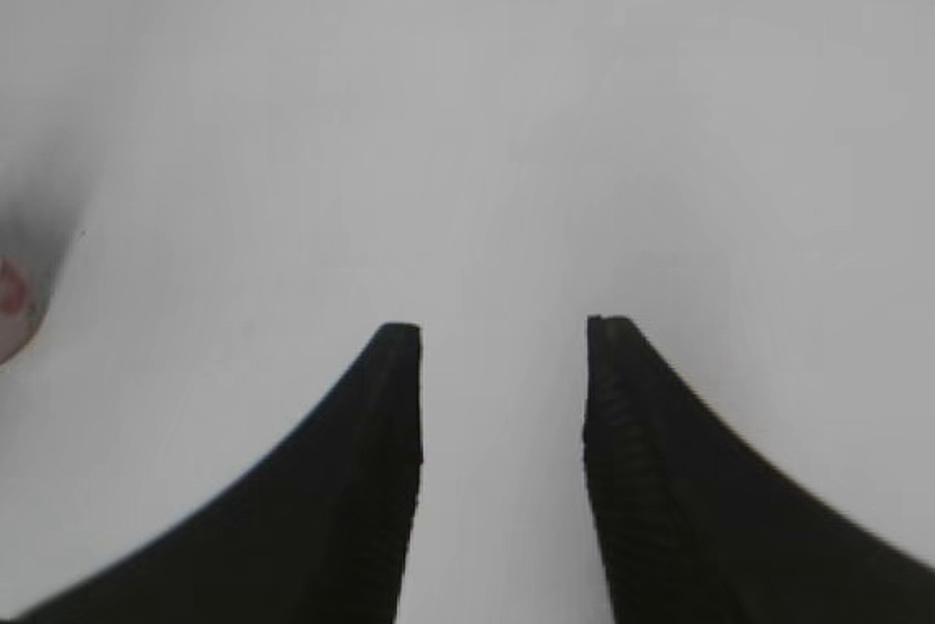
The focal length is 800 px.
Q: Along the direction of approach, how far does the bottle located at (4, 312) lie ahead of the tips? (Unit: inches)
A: 11.0 inches
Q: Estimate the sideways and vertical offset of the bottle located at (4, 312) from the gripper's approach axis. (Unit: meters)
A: 0.262 meters left / 0.155 meters down
